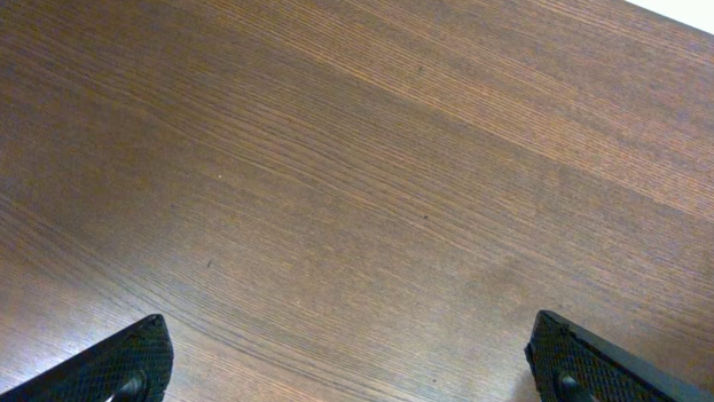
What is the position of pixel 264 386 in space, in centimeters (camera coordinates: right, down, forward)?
(-8.6, 17.1, 34.0)

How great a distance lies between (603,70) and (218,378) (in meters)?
0.447

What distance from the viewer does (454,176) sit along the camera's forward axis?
0.333 metres

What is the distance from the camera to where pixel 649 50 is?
0.328 meters

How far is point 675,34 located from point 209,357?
0.510 m

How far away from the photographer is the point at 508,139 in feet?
1.091

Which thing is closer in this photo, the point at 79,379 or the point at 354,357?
the point at 79,379

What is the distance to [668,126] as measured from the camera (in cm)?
32.9

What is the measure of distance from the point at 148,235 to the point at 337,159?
18.8cm

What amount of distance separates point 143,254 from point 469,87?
0.334m

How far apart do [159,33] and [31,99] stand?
0.136 m

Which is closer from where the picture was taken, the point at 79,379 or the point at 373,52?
the point at 79,379

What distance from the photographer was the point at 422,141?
334 mm

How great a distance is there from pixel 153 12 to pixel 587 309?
18.86 inches

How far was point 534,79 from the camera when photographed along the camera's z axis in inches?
13.05

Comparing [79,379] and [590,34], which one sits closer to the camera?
[79,379]

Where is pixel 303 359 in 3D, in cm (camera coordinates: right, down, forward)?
(-4.9, 14.4, 33.9)

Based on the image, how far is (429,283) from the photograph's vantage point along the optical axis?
335mm

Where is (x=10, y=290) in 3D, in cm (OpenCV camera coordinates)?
(-32.7, 8.4, 34.5)

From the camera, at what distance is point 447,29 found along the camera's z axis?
1.091ft

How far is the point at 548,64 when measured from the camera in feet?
1.086
